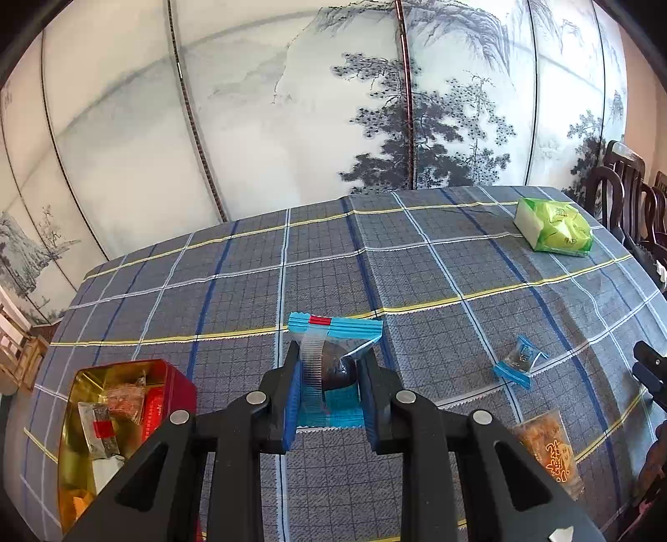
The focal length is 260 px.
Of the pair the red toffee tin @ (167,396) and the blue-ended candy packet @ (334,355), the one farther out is the red toffee tin.
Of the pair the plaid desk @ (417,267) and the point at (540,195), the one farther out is the point at (540,195).
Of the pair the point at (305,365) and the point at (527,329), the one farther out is the point at (527,329).
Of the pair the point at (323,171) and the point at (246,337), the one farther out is the point at (323,171).
